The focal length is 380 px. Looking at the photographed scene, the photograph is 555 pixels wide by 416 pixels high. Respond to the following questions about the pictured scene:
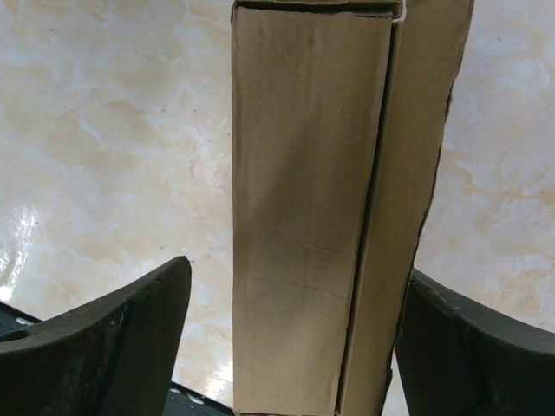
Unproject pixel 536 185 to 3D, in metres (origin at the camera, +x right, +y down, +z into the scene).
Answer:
(0.158, -0.014, 0.219)

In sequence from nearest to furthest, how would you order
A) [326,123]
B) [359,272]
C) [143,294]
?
1. [143,294]
2. [326,123]
3. [359,272]

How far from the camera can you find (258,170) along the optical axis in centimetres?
13.1

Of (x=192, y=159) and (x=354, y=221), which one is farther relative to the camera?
(x=192, y=159)

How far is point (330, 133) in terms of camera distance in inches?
4.88

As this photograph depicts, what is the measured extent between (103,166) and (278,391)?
6.49 inches

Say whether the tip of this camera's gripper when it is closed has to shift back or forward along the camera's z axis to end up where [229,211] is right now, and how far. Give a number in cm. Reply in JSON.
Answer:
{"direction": "forward", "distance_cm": 9.1}

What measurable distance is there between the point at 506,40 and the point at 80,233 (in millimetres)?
279

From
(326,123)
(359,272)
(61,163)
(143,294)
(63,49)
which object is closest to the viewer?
(143,294)

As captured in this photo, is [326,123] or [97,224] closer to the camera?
[326,123]

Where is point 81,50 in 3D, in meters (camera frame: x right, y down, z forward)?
(-0.106, -0.085, 0.208)

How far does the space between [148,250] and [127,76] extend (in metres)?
0.11

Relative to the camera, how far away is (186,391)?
12.01 inches

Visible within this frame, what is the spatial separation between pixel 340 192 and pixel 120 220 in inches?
6.70

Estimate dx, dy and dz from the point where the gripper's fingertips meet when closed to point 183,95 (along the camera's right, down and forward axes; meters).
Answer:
(-0.056, -0.084, 0.065)

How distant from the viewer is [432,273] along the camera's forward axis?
9.75 inches

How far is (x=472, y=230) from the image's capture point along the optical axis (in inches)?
9.18

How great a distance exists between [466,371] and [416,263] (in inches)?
7.07

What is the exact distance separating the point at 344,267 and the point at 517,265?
0.548 feet

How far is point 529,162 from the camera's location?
0.701 feet

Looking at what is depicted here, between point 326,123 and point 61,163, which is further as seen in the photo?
point 61,163

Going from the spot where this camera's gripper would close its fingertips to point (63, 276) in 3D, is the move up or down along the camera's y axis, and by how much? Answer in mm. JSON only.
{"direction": "down", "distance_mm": 27}

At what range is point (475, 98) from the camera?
0.20m

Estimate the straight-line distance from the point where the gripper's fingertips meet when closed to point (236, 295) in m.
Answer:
0.03

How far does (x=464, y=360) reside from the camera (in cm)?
7.5

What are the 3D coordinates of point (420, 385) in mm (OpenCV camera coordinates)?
(40, 49, 101)

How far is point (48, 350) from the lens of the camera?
0.06m
